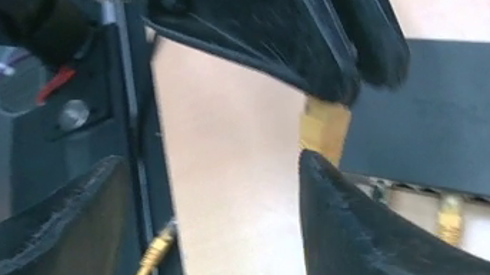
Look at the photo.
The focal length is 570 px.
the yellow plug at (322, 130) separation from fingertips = 1.3 in
